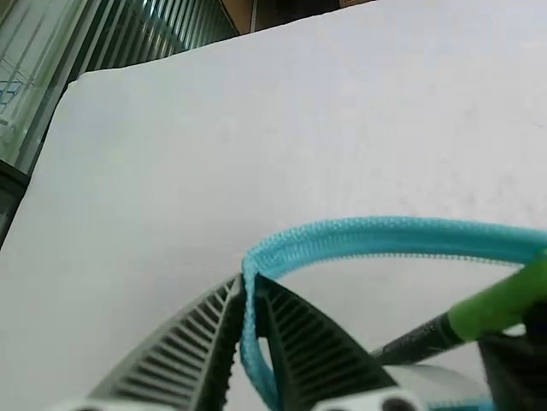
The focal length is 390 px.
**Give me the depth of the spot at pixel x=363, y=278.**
Around 10.5 in.

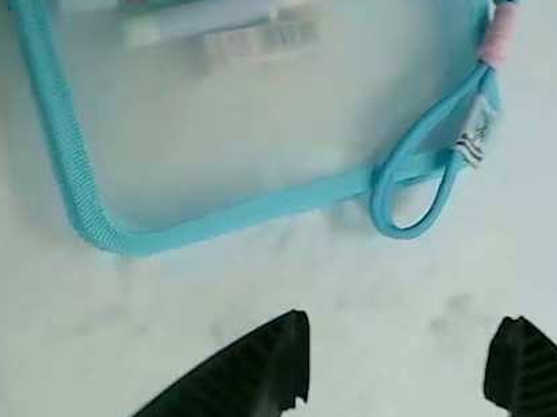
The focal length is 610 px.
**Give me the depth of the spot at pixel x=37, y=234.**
Around 10.2 in.

